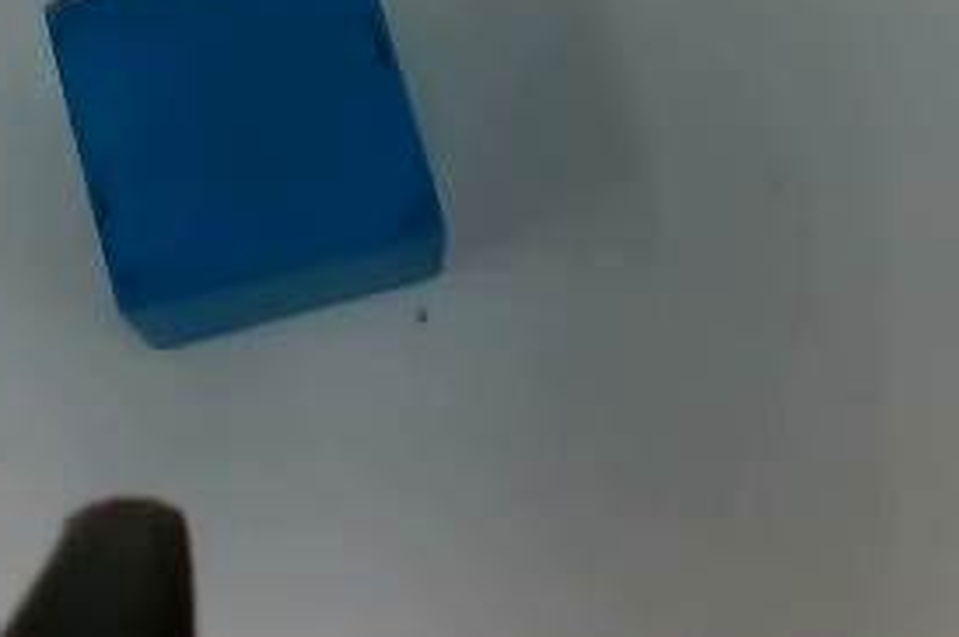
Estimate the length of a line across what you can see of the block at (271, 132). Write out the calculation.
Actual size ≈ 4.9 cm
Opposite edges: (85, 180), (411, 97)
Apparent size = √((411 - 85)² + (180 - 97)²) = 336 px
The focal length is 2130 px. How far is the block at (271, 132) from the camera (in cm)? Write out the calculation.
Distance = focal length · actual size / apparent size = 2130 · 4.9 / 336 = 31.1 cm
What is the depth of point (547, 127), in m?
0.355
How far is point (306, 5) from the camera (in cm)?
31.2
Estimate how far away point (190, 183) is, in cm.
30.6
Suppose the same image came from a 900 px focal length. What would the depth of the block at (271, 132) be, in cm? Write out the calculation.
Distance = focal length · actual size / apparent size = 900 · 4.9 / 336 = 13.1 cm
